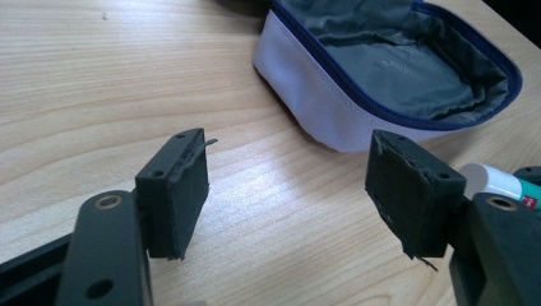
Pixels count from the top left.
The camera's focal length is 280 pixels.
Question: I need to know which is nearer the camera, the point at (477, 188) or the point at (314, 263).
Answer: the point at (314, 263)

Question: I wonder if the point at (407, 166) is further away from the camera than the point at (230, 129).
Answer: no

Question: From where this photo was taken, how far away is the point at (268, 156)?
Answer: 6.0 inches

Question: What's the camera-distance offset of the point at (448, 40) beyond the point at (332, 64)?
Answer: 5.1 inches

